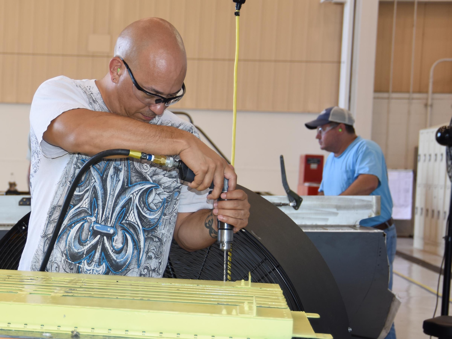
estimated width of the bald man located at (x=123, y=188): 0.6 m
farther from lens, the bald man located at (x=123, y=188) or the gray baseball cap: The gray baseball cap
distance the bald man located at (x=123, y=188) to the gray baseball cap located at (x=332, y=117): 1.9 m
